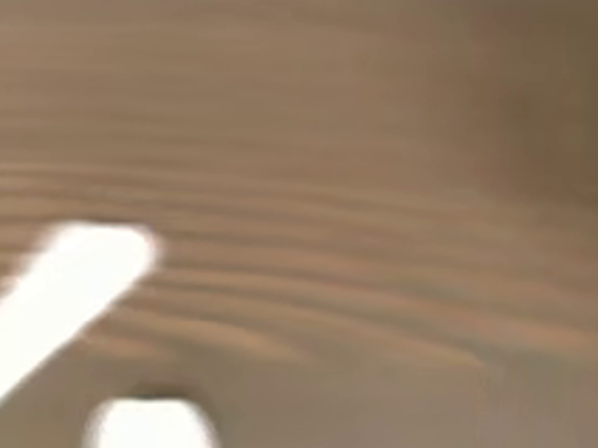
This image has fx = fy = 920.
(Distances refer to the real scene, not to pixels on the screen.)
The point at 503,187 lies at a distance from the point at 125,122 of about 0.164 metres.
The distance between the camera and the point at 176,339 comes out to 0.392 metres.
In camera coordinates, the point at 114,102 has a depth of 0.422 metres.
The vector from the point at 314,190 to the point at 114,102 has a length of 0.097 metres.
The straight-line distance between the point at 311,398 and the point at 148,80 is 0.155 metres.
